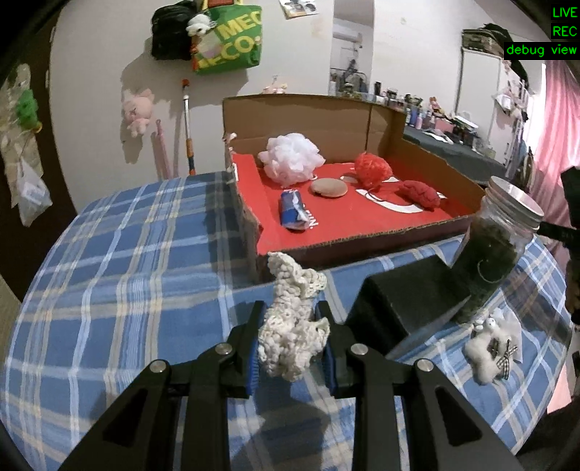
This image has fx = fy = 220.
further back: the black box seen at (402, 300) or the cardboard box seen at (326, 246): The cardboard box.
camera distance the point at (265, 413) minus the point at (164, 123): -0.81 m.
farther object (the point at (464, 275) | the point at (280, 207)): The point at (280, 207).
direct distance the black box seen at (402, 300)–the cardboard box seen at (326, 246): 0.08 m.
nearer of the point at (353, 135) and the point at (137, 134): The point at (353, 135).
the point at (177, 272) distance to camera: 0.19 m.
